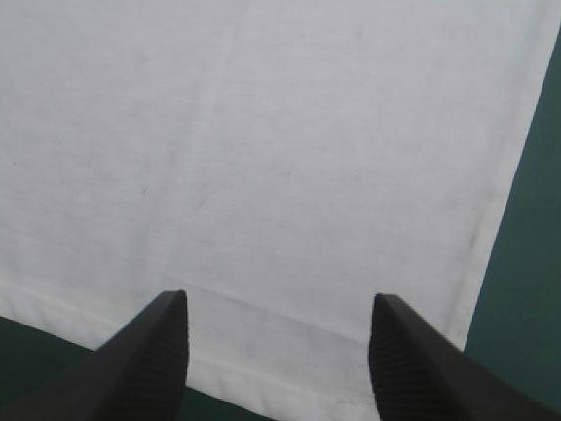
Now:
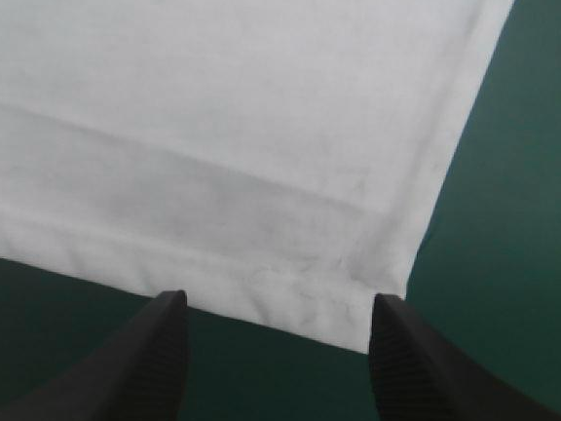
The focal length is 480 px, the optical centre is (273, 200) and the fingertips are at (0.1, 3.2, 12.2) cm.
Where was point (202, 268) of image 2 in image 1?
[301, 398]
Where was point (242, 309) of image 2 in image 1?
out of view
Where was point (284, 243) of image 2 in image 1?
[357, 383]
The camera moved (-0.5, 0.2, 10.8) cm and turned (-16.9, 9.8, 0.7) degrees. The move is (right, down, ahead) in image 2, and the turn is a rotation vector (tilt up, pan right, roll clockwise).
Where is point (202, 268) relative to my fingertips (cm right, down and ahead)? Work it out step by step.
Same point in image 1: (301, 398)
Lens distortion: small, but the parallax is too slight for a reliable depth
Depth ≈ 17.4 cm
Right of the camera = (x − centre x) × depth / focal length = (202 − 273) × 17.4 / 480 = -2.6 cm
Down from the camera = (y − centre y) × depth / focal length = (268 − 200) × 17.4 / 480 = 2.5 cm
Offset = (right, down, depth) − fingertips = (-2.6, 2.5, 17.4) − (0.1, 3.2, 12.2) = (-2.7, -0.7, 5.2) cm
If I closed now, would that point be between the fingertips? no
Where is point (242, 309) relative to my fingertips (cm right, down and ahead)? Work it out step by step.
Same point in image 1: out of view, so can't triangulate
Depth ≈ 17.8 cm
Right of the camera = (x − centre x) × depth / focal length = (242 − 273) × 17.8 / 480 = -1.1 cm
Down from the camera = (y − centre y) × depth / focal length = (309 − 200) × 17.8 / 480 = 4.0 cm
Offset = (right, down, depth) − fingertips = (-1.1, 4.0, 17.8) − (0.1, 3.2, 12.2) = (-1.2, 0.8, 5.6) cm
If I closed now, would that point be between the fingertips? no
